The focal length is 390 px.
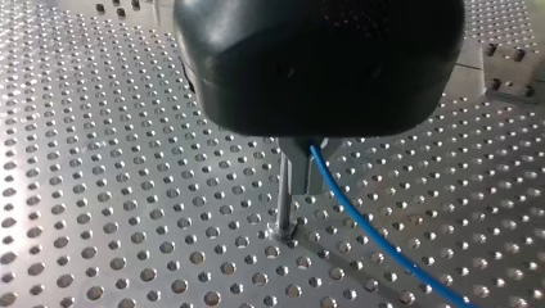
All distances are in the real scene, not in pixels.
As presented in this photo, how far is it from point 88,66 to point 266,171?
9.00 inches

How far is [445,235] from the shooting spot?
9.96 inches

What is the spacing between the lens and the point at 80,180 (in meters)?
0.273

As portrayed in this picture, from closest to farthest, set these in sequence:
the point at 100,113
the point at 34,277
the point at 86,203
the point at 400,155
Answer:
1. the point at 34,277
2. the point at 86,203
3. the point at 400,155
4. the point at 100,113

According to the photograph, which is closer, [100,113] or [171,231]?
[171,231]

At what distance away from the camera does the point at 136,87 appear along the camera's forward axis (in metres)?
0.362

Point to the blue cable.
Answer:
(359, 222)

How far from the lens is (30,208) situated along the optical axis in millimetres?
253

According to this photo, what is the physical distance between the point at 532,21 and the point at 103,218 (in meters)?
0.570

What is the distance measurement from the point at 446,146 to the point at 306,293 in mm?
180

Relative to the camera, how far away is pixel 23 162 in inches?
11.15

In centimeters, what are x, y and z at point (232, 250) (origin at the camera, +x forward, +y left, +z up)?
(23.7, 2.7, -5.1)

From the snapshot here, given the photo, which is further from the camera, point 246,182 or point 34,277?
point 246,182

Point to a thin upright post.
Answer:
[284, 203]

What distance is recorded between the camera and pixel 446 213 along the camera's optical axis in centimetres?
26.7

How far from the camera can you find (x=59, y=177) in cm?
27.5

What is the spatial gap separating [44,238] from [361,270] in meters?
0.192

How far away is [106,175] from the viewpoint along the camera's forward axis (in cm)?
27.8

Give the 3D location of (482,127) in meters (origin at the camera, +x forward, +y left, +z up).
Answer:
(0.341, -0.179, 0.034)
